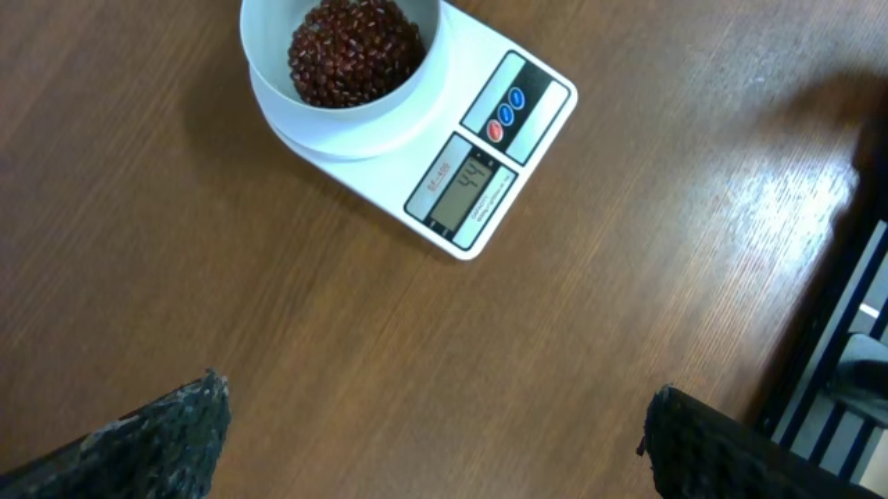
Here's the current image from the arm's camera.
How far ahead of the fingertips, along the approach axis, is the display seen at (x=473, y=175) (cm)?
~24.0 cm
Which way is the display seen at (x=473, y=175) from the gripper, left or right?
right
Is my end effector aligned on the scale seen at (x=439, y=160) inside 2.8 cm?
yep
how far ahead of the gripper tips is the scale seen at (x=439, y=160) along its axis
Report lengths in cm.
~24.4 cm
